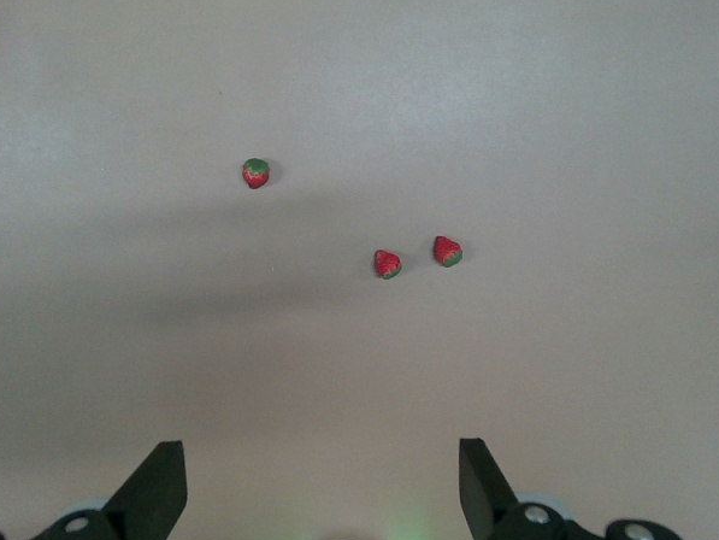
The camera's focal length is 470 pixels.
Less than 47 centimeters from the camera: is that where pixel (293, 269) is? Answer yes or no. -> No.
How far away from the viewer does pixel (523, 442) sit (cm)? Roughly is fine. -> ~67 centimeters.
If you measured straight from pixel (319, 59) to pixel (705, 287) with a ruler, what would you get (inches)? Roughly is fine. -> ~22 inches.
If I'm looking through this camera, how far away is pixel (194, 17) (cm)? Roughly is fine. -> ~52 centimeters.
